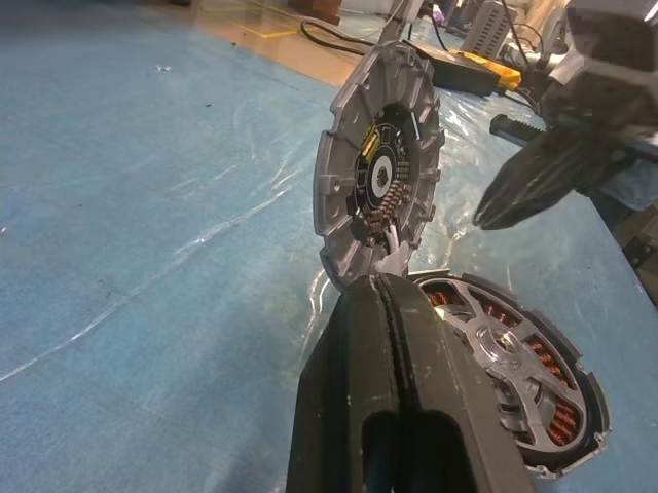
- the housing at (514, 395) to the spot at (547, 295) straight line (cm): 15.3
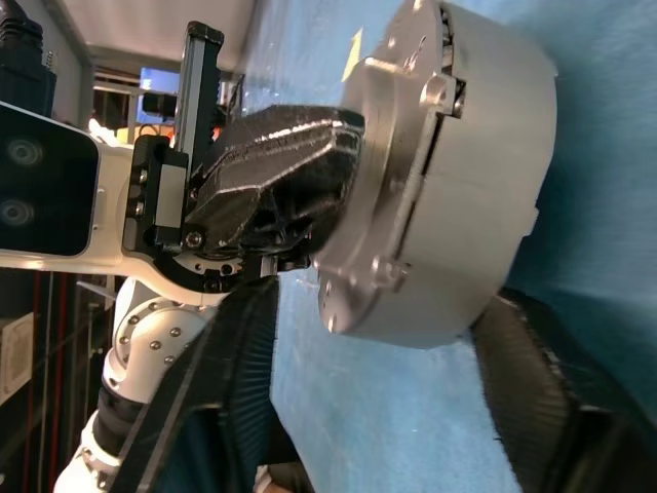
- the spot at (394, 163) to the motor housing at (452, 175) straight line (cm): 1.2
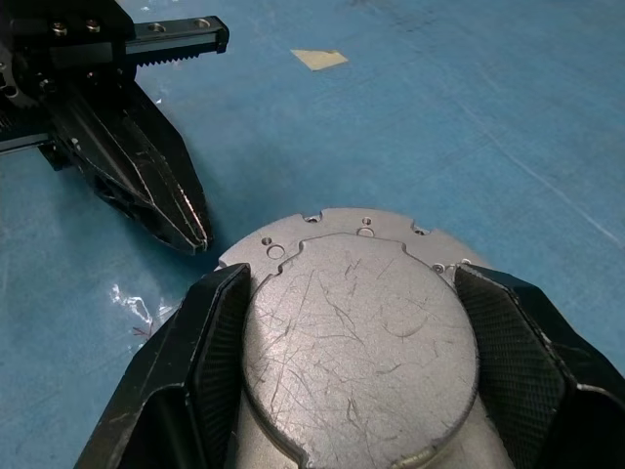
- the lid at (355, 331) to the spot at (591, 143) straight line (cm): 20.5
